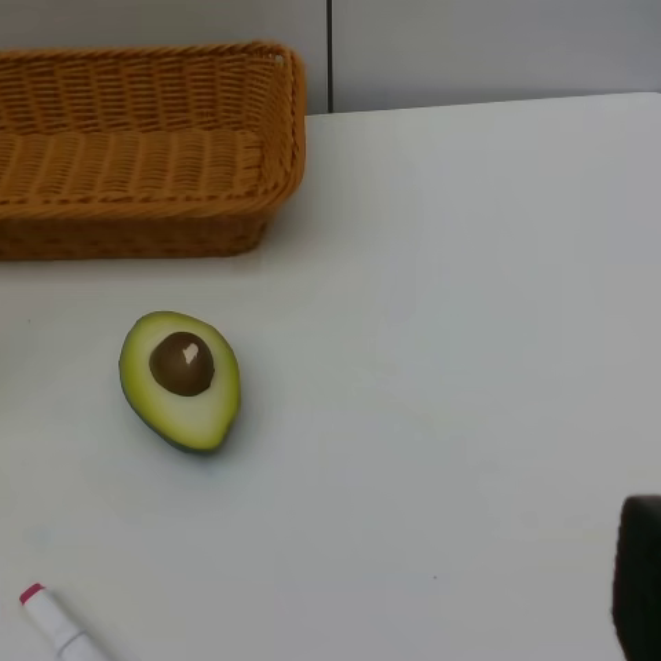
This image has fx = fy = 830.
- estimated depth of the light basket located at x=83, y=227: 0.531 m
- hand lateral shift for the light basket located at x=83, y=227: 0.123 m to the left
- the halved avocado located at x=182, y=379 forward separation from the gripper tips along the gripper's axis: 0.299 m
